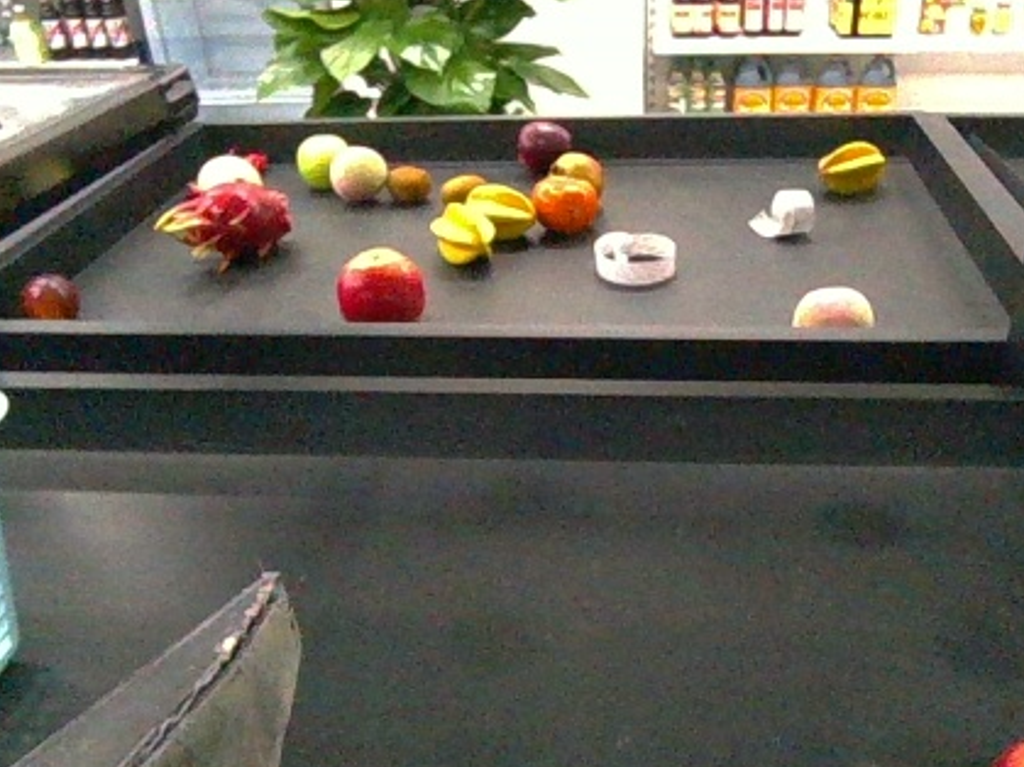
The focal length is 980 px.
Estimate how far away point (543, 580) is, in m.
0.730
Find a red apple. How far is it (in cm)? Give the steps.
Pixel: (380, 282)
Edge pixels: (338, 284), (424, 284)
Apparent size = 424 - 338 = 86 px
Physical size: about 9.2 cm
Distance from the camera = focal length * physical size / apparent size = 980 * 9.2 / 86 = 104.8 cm
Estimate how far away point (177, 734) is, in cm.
7.6
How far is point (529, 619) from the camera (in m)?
0.696
